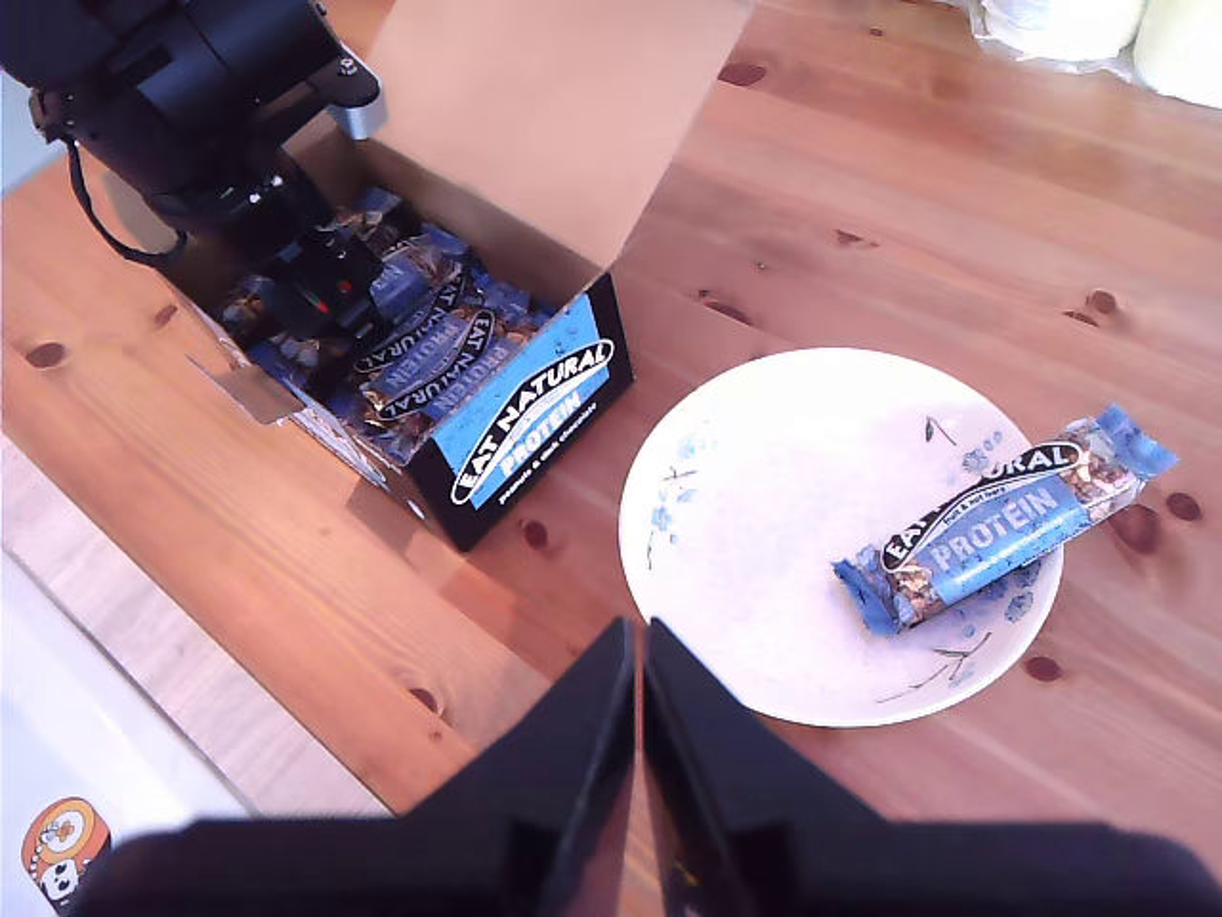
Tell me the actual length of the shiny blue-wrapped snackbar at (1075, 478).
About 13.6 centimeters.

I'm about to grab the shiny blue-wrapped snackbar at (1075, 478). How wide is it?
About 4.0 centimeters.

